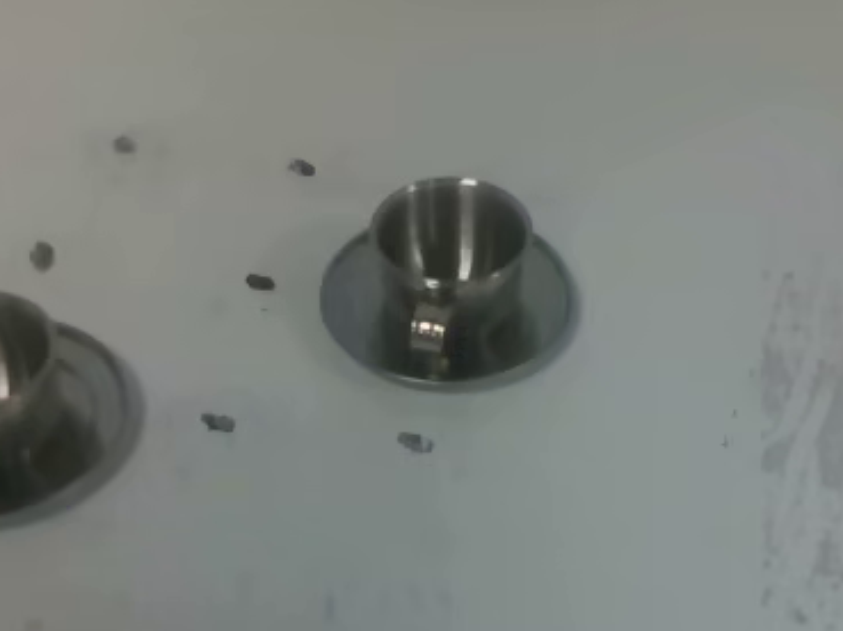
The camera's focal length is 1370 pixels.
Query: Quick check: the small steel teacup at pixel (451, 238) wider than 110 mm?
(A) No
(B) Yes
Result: (A) No
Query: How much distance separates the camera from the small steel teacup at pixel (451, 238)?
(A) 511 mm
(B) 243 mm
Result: (A) 511 mm
